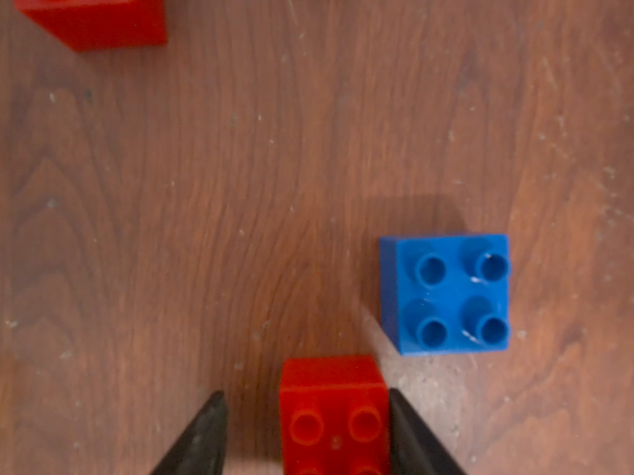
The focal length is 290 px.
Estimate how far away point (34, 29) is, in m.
0.093
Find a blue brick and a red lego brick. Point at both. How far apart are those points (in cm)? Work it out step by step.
Blue brick: at (446, 293), depth ~ 8.1 cm
Red lego brick: at (332, 420), depth ~ 8.1 cm
Difference in the image plane ~ 4.7 cm
Depth difference = 8.1 - 8.1 = 0.0 cm
Total distance = sqrt(difference in the image plane**2 + depth difference**2) = sqrt(4.7**2 + 0.0**2) = 4.7 cm
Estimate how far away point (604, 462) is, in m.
0.106
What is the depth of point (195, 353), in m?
0.103
